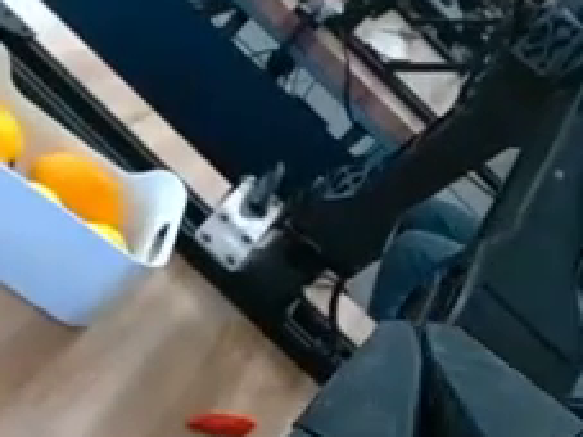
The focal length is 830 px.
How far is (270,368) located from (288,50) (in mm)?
1126

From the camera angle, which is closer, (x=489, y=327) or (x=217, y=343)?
(x=489, y=327)

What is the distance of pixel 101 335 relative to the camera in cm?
61.3

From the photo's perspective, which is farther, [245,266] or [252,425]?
[245,266]

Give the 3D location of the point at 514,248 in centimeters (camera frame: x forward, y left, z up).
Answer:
(36.8, -10.1, -1.3)

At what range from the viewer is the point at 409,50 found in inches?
81.13

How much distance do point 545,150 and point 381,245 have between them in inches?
11.74

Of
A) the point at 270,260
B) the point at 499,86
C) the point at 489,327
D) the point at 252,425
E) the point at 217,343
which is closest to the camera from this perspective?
the point at 489,327

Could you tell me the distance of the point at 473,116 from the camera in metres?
0.566

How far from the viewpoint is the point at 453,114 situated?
0.585 meters

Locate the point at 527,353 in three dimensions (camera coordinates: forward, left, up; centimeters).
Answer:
(35.1, -10.2, -5.8)

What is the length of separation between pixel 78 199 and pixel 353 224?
0.734ft

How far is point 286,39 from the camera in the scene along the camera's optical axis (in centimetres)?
174.6

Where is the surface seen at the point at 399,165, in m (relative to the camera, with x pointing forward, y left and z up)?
(0.644, -0.085, 0.041)

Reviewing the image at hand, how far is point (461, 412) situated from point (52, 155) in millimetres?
599

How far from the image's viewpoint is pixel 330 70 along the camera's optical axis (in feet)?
5.687

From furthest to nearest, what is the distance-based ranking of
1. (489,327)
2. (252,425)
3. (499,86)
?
1. (252,425)
2. (499,86)
3. (489,327)

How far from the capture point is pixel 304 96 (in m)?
1.780

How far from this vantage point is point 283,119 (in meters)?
1.757

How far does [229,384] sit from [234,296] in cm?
10.8

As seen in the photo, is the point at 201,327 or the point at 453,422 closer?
the point at 453,422

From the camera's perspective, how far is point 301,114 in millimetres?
1746

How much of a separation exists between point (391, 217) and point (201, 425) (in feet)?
0.719
